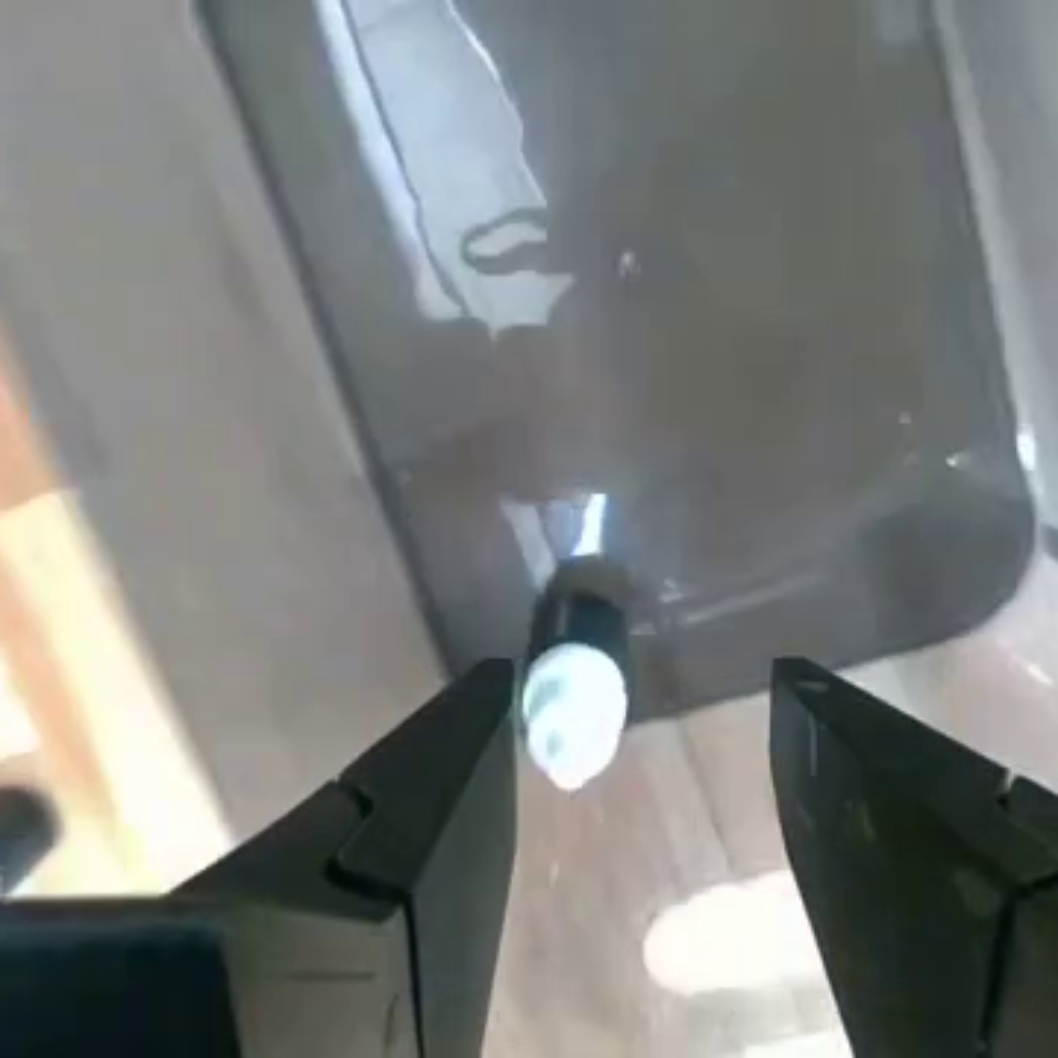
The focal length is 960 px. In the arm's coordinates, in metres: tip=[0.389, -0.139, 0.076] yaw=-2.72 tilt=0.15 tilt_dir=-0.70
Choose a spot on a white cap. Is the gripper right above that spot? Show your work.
White cap: at (577, 677)
Where the gripper would land: (643, 531)
Offset right in the image: about -0.010 m
Offset up in the image: about -0.013 m
Image right, in the arm's axes = (cos(yaw), sin(yaw)) = (cos(-2.72), sin(-2.72)) = (-0.912, -0.409)
Image up, in the arm's axes = (-sin(yaw), cos(yaw)) = (0.409, -0.912)
Move = offset right * image right + offset up * image up = -0.010 * (-0.912, -0.409) + (-0.013) * (0.409, -0.912) = (0.004, 0.016) m
Goal = tip + move = (0.389, -0.139) + (0.004, 0.016) = (0.393, -0.123) m
Length of the move = sqrt(0.004^2 + 0.016^2) = 0.016 m
Lined up (within 0.02 m)? 0.016 < 0.02, so yes
